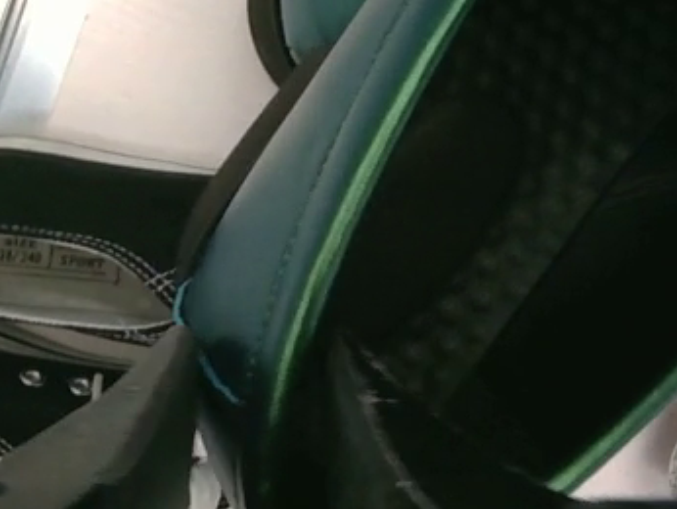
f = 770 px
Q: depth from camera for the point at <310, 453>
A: around 13.3 centimeters
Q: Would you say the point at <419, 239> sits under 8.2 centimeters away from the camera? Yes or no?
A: no
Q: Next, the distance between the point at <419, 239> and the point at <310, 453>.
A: around 5.2 centimeters
